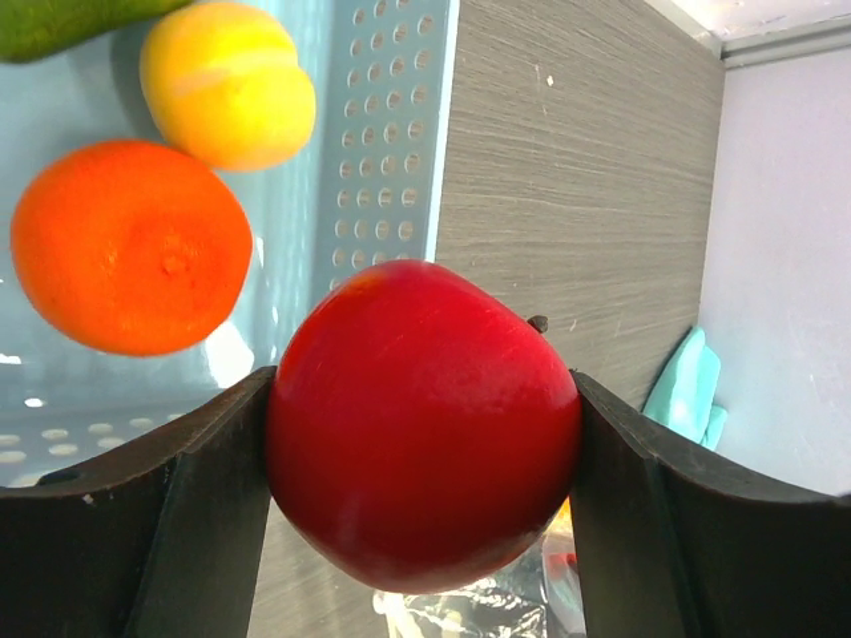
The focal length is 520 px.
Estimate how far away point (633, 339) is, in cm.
57.6
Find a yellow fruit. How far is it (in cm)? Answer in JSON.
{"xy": [229, 93], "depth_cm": 18.5}
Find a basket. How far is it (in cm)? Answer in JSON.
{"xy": [353, 205], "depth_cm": 25.7}
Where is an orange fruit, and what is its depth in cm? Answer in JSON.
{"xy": [130, 238], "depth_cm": 16.9}
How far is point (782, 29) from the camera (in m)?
0.627
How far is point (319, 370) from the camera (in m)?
0.111
